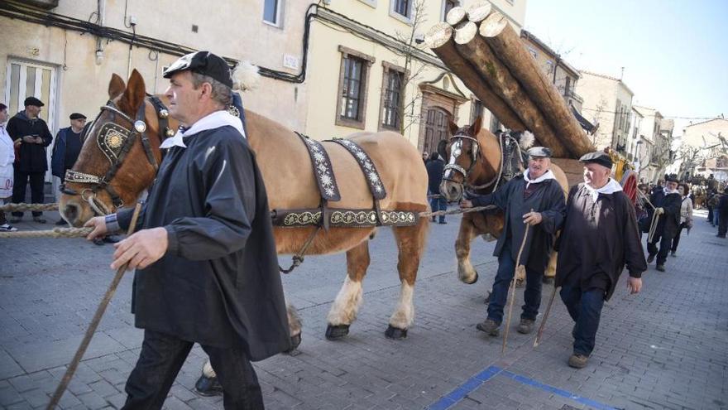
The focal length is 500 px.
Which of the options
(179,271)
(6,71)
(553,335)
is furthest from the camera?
(6,71)

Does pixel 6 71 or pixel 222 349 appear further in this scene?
pixel 6 71

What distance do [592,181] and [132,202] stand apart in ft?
12.9

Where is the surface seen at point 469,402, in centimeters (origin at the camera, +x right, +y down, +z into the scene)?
(74, 138, 354)

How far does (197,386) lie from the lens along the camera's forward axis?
3.34m

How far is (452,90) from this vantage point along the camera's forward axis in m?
19.9

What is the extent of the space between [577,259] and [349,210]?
2.31 meters

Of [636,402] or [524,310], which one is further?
[524,310]

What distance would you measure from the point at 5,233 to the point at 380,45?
15.4 m

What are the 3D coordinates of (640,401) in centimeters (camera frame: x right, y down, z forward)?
(210, 149, 384)

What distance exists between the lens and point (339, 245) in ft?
13.0

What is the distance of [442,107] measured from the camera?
19484mm

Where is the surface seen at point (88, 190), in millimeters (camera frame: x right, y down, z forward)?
(-1507, -82, 2766)

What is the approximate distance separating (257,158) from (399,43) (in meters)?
15.0

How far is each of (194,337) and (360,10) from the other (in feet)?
48.9

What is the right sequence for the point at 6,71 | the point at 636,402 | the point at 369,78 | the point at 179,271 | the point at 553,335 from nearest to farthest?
the point at 179,271
the point at 636,402
the point at 553,335
the point at 6,71
the point at 369,78

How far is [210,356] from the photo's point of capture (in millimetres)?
2215

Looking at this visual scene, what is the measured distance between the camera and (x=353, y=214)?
3.79m

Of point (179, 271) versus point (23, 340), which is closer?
point (179, 271)

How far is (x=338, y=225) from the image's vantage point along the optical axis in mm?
3670

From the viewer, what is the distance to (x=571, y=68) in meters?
29.0

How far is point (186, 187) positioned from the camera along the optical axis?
6.70 feet

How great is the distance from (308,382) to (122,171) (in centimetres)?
192
